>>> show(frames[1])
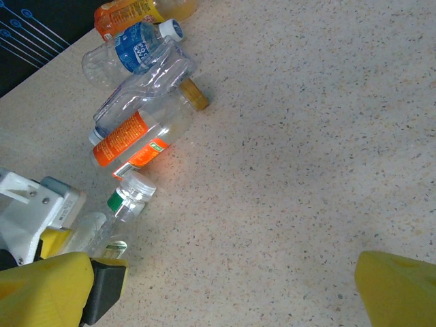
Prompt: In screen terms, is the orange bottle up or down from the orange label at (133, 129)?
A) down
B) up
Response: B

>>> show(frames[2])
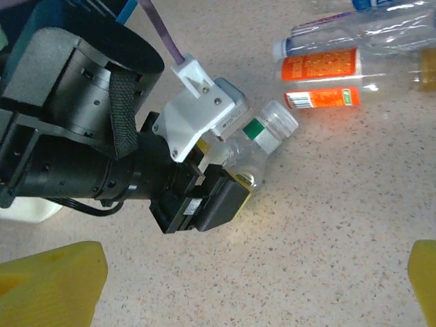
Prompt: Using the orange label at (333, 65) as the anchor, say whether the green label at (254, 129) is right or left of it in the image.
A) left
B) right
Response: A

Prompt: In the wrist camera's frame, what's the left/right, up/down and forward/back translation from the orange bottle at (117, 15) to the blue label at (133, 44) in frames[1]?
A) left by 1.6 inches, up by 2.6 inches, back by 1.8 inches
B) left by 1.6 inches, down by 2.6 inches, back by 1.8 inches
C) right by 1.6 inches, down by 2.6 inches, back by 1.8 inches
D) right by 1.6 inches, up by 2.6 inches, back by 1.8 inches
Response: C

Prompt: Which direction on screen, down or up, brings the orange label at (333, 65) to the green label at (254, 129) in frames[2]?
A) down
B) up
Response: A

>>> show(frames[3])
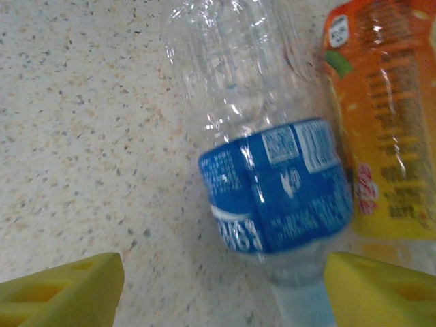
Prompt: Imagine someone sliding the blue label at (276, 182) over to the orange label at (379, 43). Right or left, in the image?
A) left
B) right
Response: B

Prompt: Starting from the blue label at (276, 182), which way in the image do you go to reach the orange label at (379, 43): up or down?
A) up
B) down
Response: A

